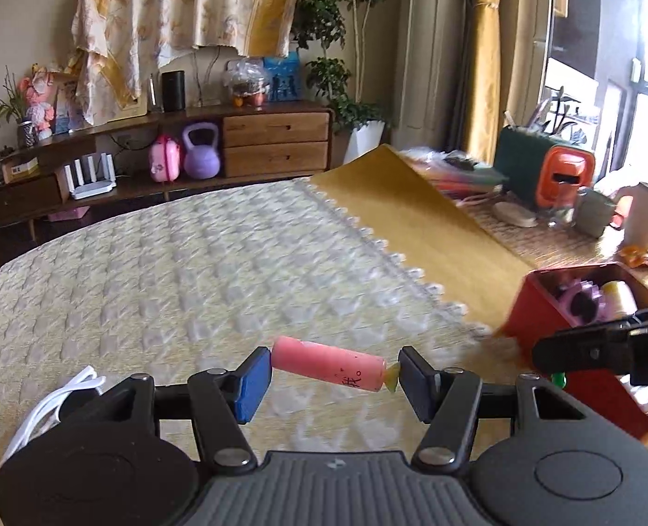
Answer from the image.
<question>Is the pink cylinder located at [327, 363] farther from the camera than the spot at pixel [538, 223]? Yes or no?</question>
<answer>No</answer>
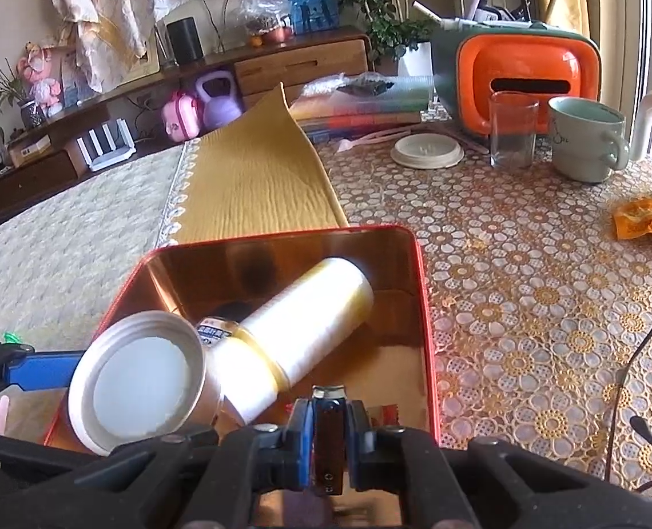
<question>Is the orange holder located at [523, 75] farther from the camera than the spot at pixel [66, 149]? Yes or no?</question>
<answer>No</answer>
